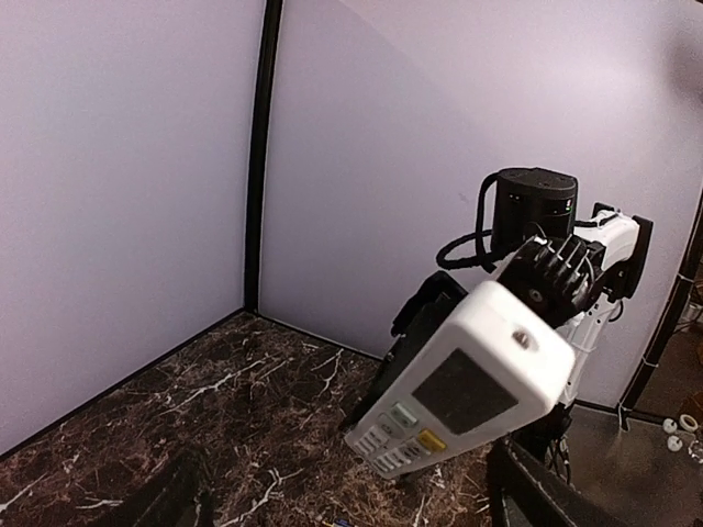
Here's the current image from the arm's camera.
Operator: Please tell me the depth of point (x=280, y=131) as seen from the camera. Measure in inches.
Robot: The camera is 34.5 inches from point (x=280, y=131).
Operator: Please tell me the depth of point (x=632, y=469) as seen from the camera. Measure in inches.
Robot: The camera is 20.4 inches from point (x=632, y=469).
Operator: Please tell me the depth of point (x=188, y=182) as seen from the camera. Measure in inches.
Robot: The camera is 29.0 inches from point (x=188, y=182).
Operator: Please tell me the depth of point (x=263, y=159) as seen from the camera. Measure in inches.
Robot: The camera is 35.8 inches from point (x=263, y=159).
